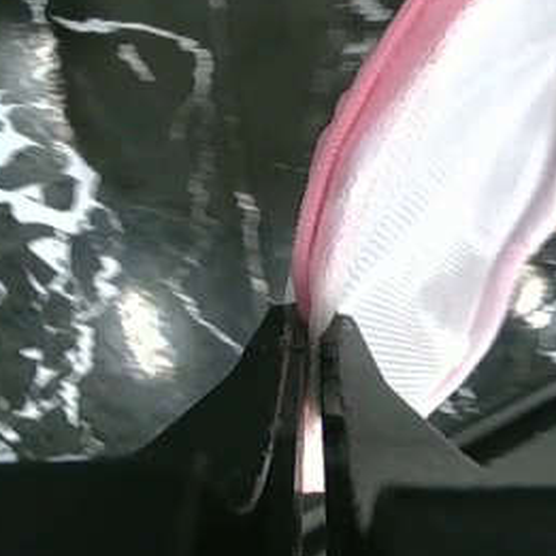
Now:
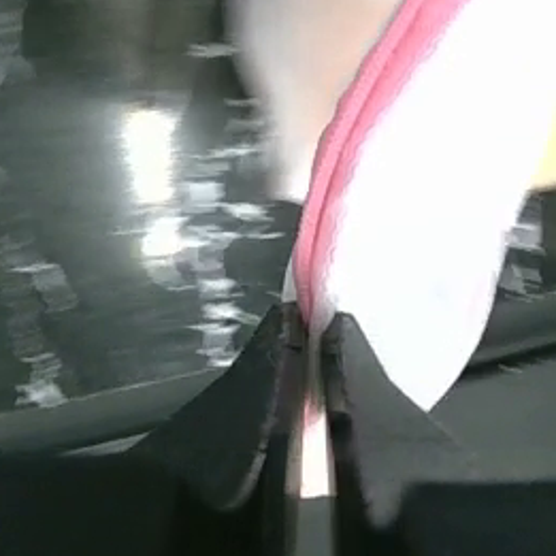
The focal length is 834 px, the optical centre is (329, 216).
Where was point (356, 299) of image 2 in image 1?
moved
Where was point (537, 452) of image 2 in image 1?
hidden
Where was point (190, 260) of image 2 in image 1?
hidden
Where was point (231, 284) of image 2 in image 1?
hidden
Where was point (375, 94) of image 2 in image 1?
moved
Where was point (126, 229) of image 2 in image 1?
out of view
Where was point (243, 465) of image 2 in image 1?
on the gripper
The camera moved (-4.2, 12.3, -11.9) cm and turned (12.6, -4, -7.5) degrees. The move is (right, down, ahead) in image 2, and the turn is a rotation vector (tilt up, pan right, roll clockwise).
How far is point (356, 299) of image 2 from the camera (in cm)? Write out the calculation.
Match in image 1: it moved, so can't triangulate
Depth by eye ~ 14.8 cm
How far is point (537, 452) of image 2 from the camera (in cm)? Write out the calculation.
Match in image 1: hidden, so can't triangulate
Depth by eye ~ 48.8 cm
